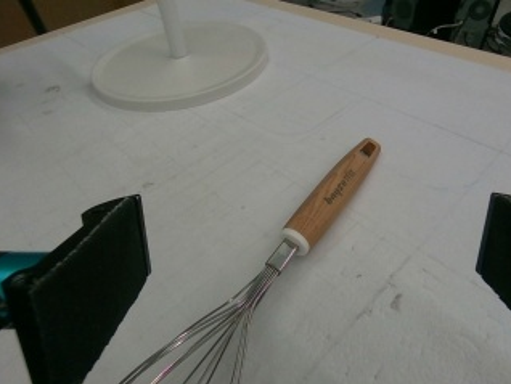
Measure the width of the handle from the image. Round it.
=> I'd estimate 2 cm.
